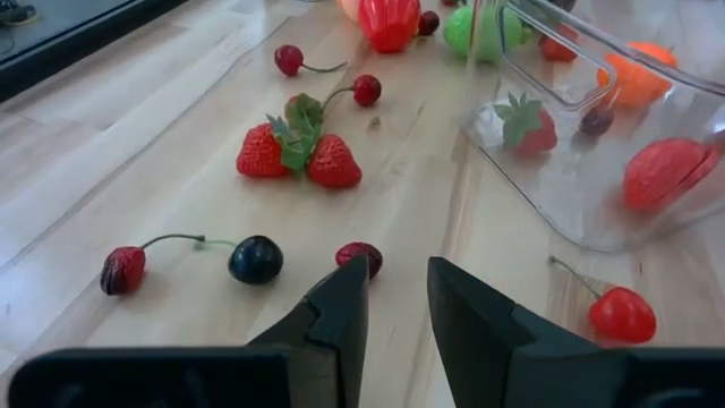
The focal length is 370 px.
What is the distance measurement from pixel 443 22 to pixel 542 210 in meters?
0.241

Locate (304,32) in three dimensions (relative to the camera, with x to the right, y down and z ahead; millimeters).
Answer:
(-59, -170, 353)

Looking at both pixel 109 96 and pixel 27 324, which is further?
pixel 109 96

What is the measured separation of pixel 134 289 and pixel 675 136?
303 millimetres

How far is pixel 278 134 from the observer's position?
0.700 ft

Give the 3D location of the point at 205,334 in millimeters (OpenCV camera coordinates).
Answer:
(-74, 59, 170)

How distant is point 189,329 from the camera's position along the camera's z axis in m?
0.172

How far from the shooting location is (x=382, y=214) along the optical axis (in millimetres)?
213

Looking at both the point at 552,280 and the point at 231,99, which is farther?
the point at 231,99

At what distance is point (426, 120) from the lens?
268 millimetres

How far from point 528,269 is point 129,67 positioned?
0.350 meters

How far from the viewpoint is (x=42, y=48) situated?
0.308 meters

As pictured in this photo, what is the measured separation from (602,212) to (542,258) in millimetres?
54

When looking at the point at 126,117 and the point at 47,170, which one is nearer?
the point at 47,170

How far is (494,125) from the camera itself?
264 millimetres

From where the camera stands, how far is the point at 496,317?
68mm

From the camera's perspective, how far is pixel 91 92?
0.292 m

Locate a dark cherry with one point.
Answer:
(351, 252)
